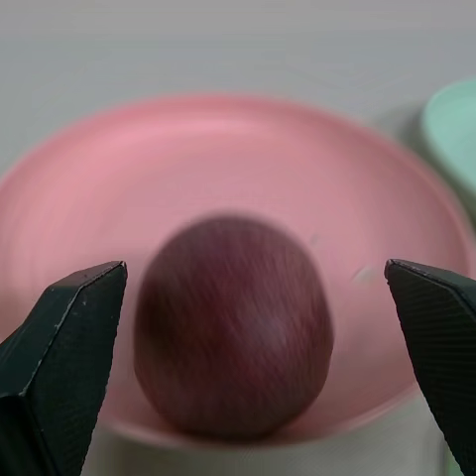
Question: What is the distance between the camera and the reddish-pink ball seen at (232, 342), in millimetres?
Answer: It's 89 millimetres away.

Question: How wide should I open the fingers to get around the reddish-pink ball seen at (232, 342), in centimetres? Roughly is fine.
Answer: Best guess: 5 centimetres.

